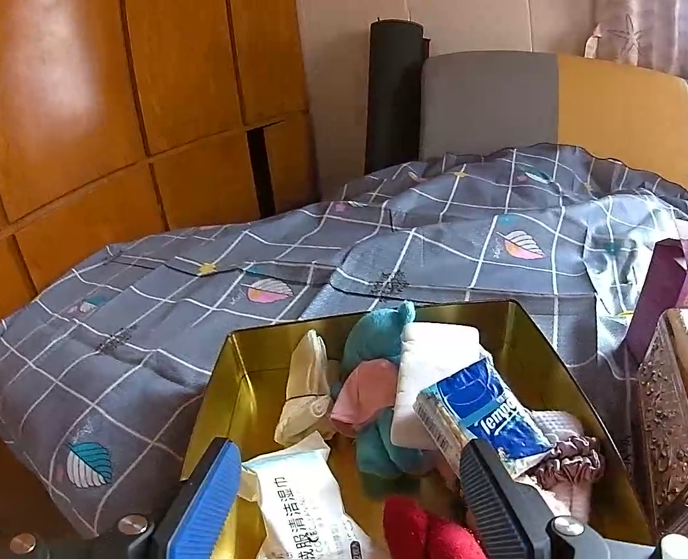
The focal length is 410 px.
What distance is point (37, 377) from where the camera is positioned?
0.419 meters

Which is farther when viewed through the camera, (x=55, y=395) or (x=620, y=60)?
(x=620, y=60)

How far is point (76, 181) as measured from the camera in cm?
71.0

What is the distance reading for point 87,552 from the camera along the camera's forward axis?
0.192 ft

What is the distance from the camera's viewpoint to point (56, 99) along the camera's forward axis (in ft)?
2.033

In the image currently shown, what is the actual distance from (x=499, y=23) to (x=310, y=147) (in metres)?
0.821

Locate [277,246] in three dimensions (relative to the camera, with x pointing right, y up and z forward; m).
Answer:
(-0.109, 0.056, 0.668)

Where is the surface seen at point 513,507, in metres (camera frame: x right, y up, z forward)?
(0.037, -0.048, 0.072)

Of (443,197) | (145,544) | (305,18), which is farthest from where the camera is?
(305,18)

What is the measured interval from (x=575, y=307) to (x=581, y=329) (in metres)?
0.038

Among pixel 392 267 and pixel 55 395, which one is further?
pixel 392 267

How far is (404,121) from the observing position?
1164mm

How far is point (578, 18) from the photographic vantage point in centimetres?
91.6

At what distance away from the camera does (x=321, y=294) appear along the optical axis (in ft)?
1.623

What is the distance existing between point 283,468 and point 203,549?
16.9 cm

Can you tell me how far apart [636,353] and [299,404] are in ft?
1.118

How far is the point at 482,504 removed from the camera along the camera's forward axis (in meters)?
0.084

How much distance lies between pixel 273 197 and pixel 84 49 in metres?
0.782

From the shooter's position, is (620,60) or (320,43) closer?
(620,60)

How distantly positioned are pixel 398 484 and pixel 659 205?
804 mm

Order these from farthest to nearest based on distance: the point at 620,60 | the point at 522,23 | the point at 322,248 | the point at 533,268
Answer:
the point at 522,23 > the point at 620,60 > the point at 322,248 > the point at 533,268

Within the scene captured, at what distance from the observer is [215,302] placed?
53.2cm

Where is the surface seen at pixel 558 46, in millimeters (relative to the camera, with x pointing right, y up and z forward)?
(655, 756, 992)
